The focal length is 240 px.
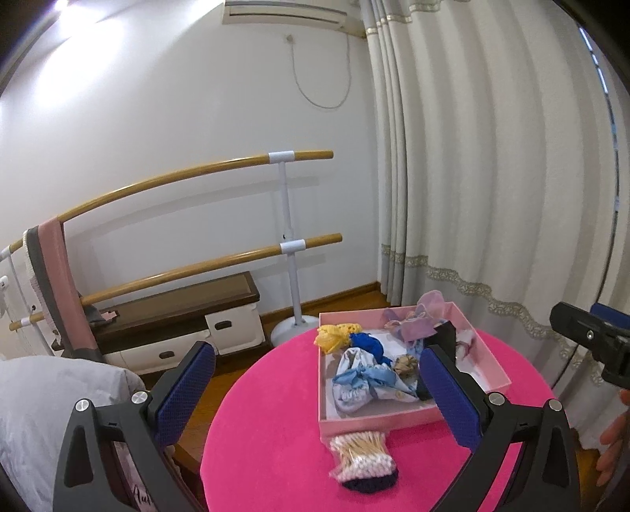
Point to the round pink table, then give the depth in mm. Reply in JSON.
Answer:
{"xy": [267, 433], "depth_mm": 262}

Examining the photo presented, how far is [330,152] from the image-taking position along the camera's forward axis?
117.4 centimetres

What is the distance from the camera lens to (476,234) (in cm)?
98.0

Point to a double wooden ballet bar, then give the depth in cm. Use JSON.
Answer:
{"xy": [278, 248], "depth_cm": 119.1}

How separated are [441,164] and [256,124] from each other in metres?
1.04

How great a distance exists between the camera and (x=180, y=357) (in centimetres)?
115.7

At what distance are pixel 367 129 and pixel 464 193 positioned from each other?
0.86m

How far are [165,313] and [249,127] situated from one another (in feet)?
3.67

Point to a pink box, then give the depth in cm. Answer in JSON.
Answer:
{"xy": [394, 424], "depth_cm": 24.1}

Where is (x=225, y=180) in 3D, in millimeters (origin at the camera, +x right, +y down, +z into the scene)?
(-515, -532, 1262)

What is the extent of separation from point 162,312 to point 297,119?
1.34 metres

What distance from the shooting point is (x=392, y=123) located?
1.18 metres

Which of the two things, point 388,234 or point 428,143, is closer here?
point 428,143

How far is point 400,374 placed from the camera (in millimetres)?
296

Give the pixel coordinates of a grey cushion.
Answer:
(36,413)

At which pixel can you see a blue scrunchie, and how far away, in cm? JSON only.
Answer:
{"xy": [368, 343], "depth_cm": 32.8}

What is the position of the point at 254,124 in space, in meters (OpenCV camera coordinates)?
(-0.357, -0.865, 1.205)

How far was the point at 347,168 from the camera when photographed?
5.064 feet

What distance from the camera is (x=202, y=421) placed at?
38.41 inches

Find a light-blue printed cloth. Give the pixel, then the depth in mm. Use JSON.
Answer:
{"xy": [362, 381], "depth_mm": 283}

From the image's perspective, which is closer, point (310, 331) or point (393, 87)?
point (310, 331)

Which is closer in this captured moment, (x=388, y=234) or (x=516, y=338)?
(x=516, y=338)

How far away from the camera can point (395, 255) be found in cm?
154.6
